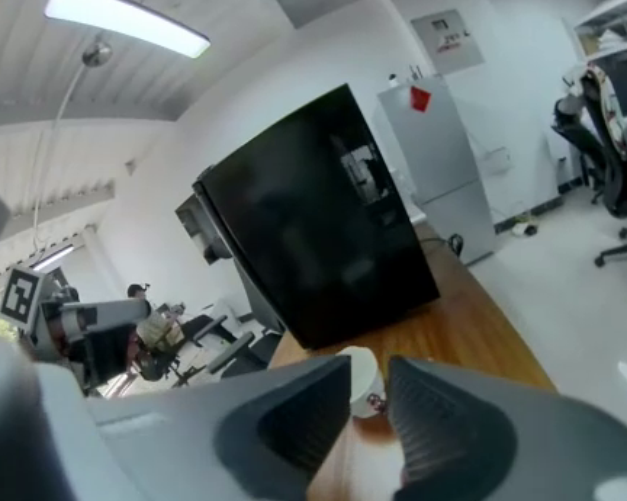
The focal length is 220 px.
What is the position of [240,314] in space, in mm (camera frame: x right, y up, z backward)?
(-1048, -882, -3037)

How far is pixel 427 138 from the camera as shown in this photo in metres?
1.23

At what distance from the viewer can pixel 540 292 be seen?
0.85 metres

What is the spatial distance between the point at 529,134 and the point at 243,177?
7.558 ft

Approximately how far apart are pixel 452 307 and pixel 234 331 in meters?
3.08

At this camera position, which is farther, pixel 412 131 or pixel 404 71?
pixel 404 71

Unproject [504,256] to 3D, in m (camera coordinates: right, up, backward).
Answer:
(1.488, -0.045, -1.295)

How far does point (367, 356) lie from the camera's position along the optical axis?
31.7cm

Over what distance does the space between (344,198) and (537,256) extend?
5.586 ft

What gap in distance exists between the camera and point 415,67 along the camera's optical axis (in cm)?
132.5

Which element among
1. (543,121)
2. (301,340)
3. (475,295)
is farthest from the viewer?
(543,121)

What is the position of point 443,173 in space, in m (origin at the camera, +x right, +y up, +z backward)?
(0.883, 0.553, -1.288)

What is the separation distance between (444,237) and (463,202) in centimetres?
30.3

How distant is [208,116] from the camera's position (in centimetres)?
218.8

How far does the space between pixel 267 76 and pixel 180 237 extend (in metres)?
2.21

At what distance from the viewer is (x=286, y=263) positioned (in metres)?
0.46

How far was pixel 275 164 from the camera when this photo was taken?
38.7 cm

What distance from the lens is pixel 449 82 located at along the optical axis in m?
1.28

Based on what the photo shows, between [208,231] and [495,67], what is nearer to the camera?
[495,67]

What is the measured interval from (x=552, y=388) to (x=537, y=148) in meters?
2.27

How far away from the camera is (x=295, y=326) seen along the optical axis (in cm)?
52.2

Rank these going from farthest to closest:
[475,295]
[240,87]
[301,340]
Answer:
[240,87], [301,340], [475,295]
